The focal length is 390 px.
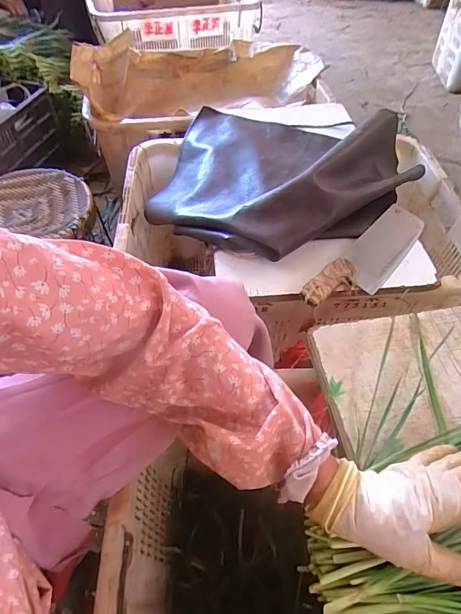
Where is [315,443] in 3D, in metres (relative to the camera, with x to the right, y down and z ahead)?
(0.074, 0.120, 0.341)

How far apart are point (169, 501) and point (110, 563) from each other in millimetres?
306

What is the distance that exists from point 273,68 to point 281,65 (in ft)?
0.09

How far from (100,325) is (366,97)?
244.8 cm

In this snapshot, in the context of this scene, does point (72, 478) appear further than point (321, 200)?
No

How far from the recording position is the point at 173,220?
0.72 metres

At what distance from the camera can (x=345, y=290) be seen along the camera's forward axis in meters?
0.61

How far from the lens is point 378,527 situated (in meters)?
0.31

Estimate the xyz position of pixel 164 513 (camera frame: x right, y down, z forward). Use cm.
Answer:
(-11.5, 36.2, 68.3)

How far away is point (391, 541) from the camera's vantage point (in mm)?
308

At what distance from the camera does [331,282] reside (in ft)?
1.97

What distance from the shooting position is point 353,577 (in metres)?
0.34

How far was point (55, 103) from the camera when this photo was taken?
1.42 m

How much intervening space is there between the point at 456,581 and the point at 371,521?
0.08m

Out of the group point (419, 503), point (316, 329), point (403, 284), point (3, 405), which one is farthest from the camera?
point (403, 284)

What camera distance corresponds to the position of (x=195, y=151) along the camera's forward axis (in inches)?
34.35

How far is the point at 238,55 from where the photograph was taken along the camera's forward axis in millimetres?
1358

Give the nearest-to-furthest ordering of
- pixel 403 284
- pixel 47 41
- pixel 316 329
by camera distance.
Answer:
pixel 316 329 < pixel 403 284 < pixel 47 41

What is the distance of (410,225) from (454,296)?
147mm

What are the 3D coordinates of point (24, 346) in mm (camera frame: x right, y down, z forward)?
(-143, 28, 270)

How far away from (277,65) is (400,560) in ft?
4.78

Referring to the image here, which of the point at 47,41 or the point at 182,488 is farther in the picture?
the point at 47,41

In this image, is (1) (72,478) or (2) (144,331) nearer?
(2) (144,331)
